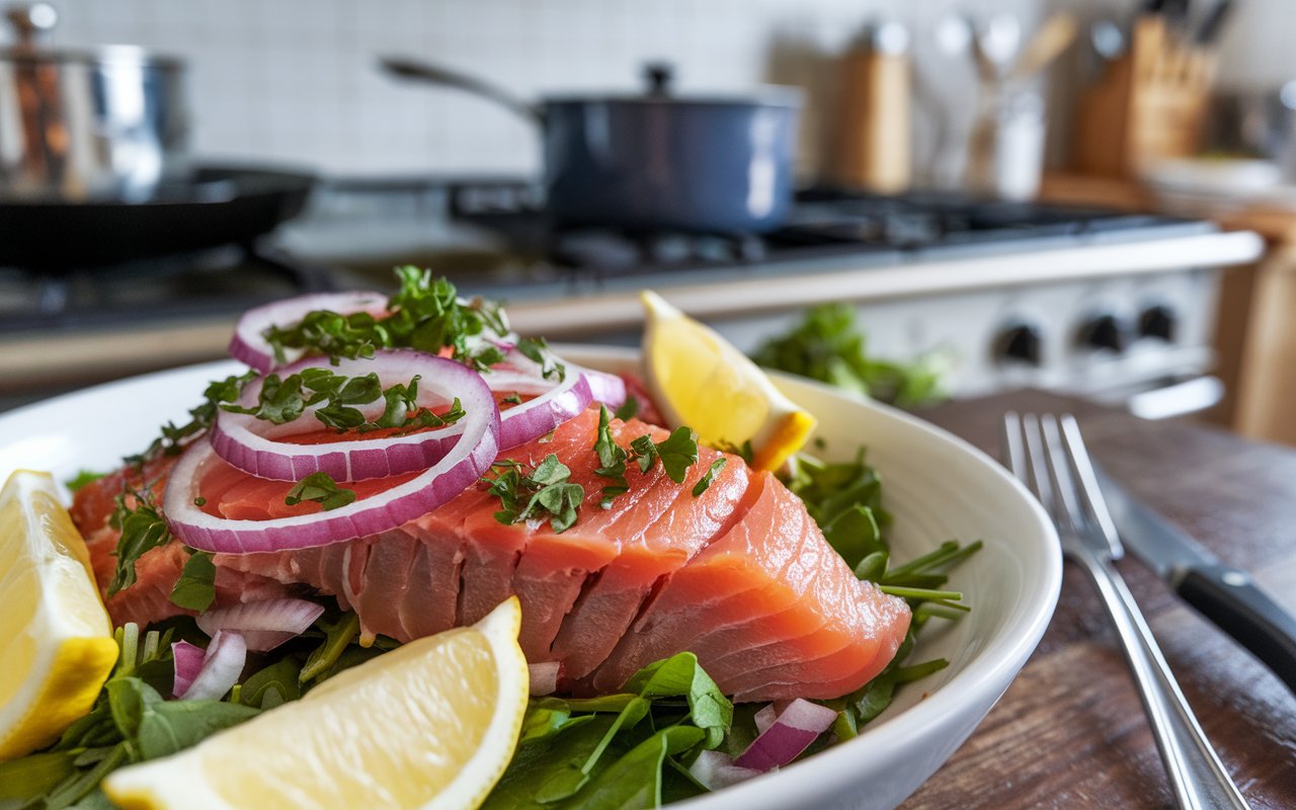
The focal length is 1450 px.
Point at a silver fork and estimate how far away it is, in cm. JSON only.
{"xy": [1092, 552], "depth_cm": 34.6}
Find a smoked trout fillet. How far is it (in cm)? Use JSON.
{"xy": [572, 578], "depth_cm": 27.8}
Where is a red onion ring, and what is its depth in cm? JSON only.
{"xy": [348, 514], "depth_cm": 27.2}
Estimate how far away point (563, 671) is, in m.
0.29
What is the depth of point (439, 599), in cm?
28.2
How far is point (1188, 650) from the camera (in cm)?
32.8
